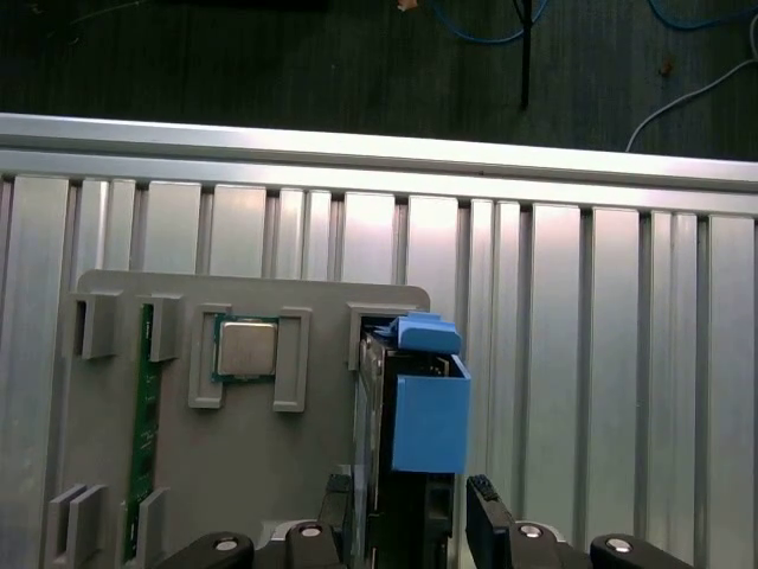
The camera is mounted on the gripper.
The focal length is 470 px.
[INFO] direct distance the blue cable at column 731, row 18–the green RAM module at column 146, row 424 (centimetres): 157.0
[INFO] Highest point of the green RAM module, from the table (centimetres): 2.7
